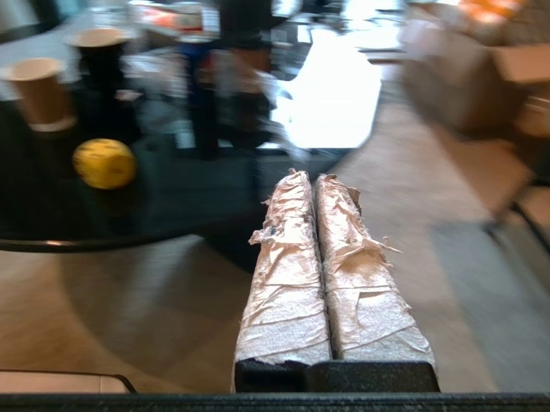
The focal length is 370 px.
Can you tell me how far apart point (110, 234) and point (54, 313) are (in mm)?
547

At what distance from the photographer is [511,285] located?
91.5 centimetres

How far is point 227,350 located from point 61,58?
0.725 metres

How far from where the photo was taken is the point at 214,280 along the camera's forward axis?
91.2 centimetres

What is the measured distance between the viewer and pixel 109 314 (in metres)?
0.842

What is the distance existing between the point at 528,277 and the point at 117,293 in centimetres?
102.7

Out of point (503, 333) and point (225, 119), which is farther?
point (503, 333)

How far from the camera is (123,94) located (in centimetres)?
68.6

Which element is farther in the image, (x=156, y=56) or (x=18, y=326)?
(x=18, y=326)

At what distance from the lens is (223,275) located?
0.924 m

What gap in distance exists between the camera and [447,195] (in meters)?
1.159

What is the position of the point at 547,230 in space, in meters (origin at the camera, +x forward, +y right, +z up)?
(1.067, 0.799, -0.071)

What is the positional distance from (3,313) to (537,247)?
4.468ft

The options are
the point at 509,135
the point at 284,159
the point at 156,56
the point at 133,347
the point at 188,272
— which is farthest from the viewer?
the point at 509,135

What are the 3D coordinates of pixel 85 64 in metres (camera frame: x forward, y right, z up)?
(0.634, -0.324, 0.241)

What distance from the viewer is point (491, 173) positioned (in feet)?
4.104

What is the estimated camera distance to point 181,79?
687mm
